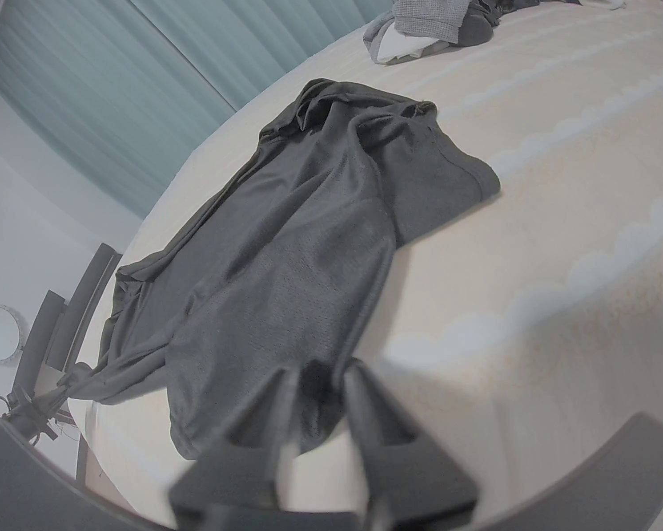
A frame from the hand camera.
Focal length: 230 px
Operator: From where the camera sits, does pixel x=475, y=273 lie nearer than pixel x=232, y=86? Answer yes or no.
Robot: yes
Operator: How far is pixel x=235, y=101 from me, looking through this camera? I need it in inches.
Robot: 47.4
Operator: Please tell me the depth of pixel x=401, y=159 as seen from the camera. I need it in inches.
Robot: 6.1
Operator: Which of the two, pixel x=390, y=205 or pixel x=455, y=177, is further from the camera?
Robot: pixel x=390, y=205
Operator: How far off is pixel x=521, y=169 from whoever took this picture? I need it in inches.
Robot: 3.8
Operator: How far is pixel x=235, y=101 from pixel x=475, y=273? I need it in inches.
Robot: 66.4
